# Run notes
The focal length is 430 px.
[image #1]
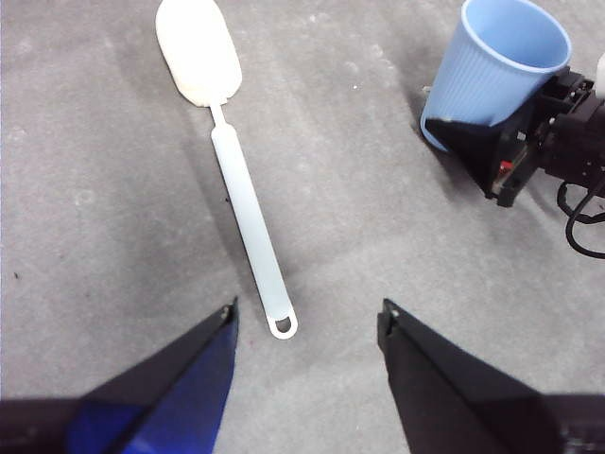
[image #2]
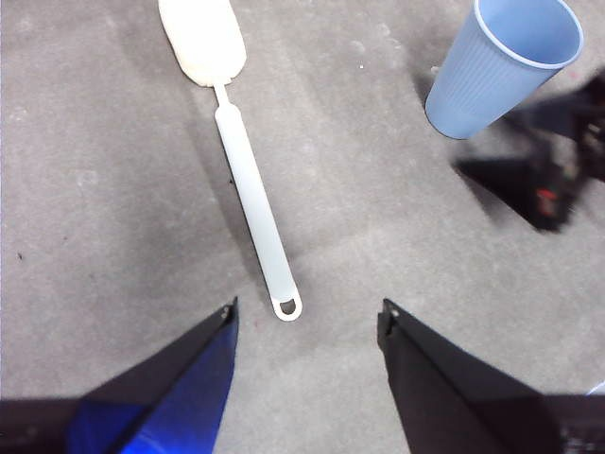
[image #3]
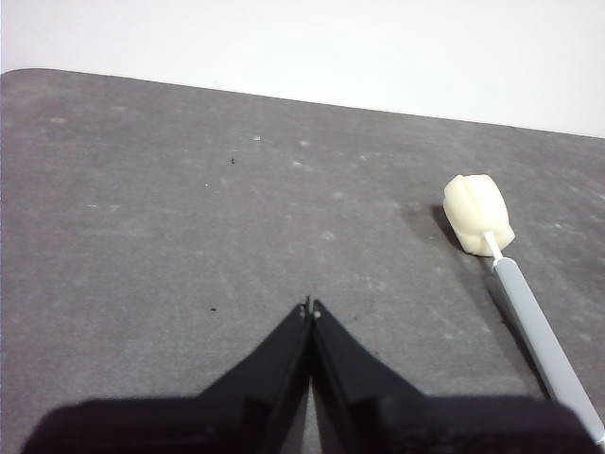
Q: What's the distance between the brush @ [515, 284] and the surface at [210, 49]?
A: 56.2 cm.
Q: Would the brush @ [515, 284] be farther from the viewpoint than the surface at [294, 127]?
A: No.
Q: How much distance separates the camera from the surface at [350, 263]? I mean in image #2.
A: 32.0 cm.
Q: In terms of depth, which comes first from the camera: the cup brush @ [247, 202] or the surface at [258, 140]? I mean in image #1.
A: The cup brush @ [247, 202].
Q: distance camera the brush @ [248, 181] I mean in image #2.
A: 30.8 cm.
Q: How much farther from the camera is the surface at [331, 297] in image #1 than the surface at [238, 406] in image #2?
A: 4.5 cm.
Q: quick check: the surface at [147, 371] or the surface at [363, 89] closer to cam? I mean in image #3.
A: The surface at [147, 371].
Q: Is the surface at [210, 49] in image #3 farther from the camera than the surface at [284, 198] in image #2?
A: Yes.
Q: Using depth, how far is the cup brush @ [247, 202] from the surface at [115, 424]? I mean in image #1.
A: 25.2 cm.
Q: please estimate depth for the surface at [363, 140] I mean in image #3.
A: 61.7 cm.
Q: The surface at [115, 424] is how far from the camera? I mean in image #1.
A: 6.4 cm.
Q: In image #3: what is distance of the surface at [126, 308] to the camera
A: 27.8 cm.
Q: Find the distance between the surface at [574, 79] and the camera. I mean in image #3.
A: 76.0 cm.
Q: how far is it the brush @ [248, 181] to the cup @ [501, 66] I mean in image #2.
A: 18.5 cm.
